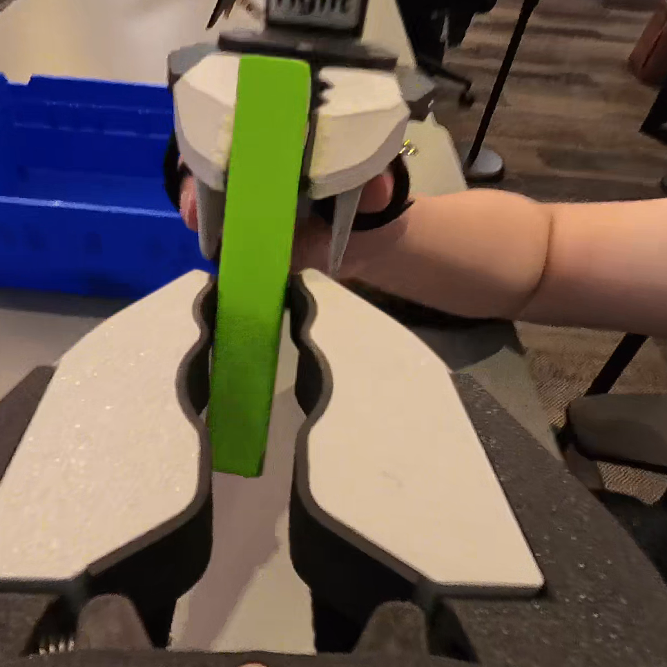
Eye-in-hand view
Of the spot at (460, 622) and the spot at (24, 185), the one with the larger depth is the spot at (24, 185).
In terms of distance to the camera, between the spot at (450, 74) and the spot at (7, 329) the larger belongs to the spot at (450, 74).
The spot at (643, 482) appears at a camera distance of 50.5 in.
The image puts the spot at (453, 474) at a depth of 3.2 in.
The straight-line distance between the spot at (453, 474) and the spot at (450, 74) is 100.0 in.
From the lens, the spot at (76, 507) is about 2.7 in away.
